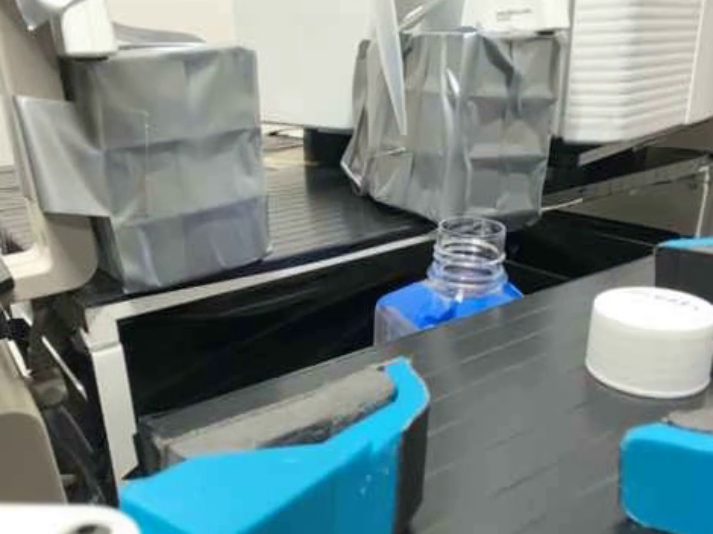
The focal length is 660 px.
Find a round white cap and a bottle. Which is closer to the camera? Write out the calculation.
Round white cap: pixel (653, 334), depth ≈ 21.3 cm
Bottle: pixel (468, 284), depth ≈ 31.2 cm
Depths: 21.3 < 31.2
Closer: round white cap
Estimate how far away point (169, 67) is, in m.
0.312
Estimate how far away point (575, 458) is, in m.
0.191
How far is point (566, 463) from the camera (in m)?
0.189
